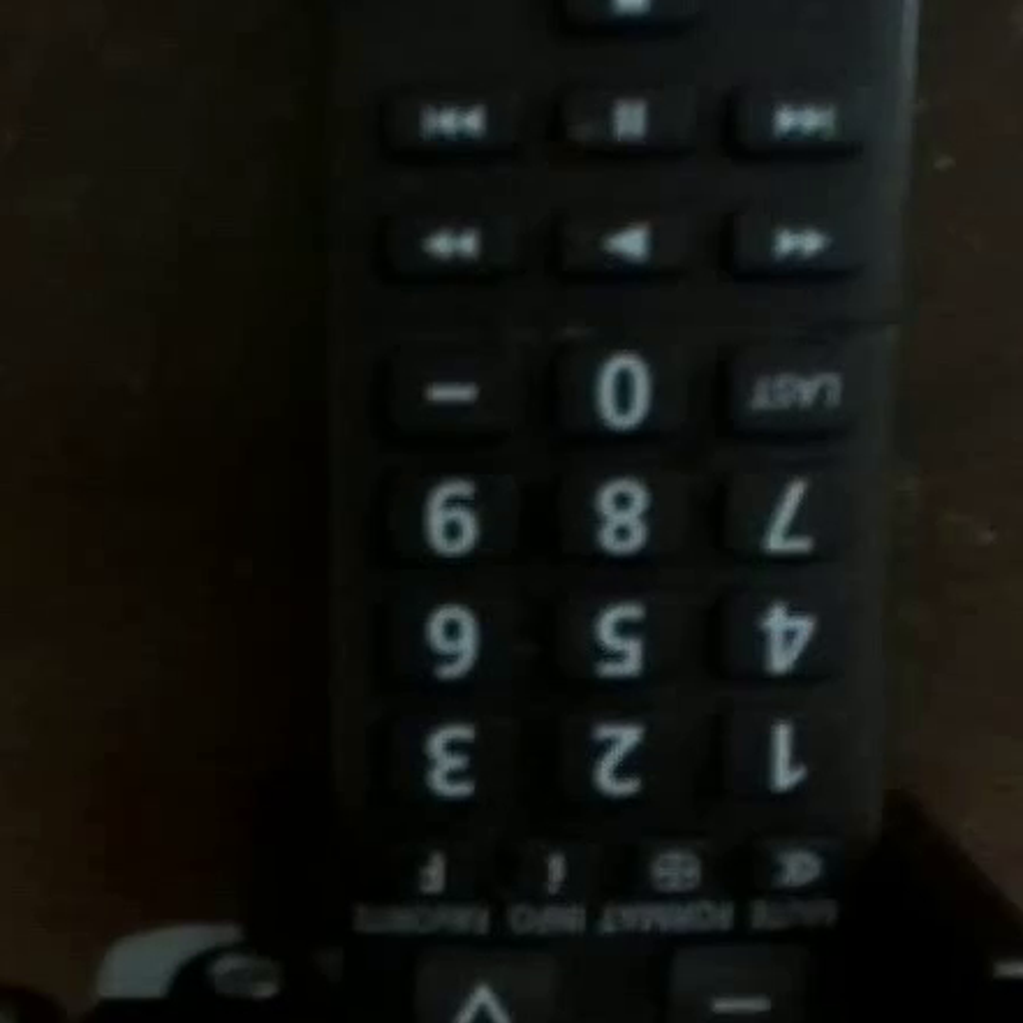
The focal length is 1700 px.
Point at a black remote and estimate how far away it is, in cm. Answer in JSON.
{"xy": [616, 96], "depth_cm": 13.8}
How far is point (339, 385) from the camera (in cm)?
14.4
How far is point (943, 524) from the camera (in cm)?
17.2
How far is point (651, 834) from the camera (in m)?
0.15
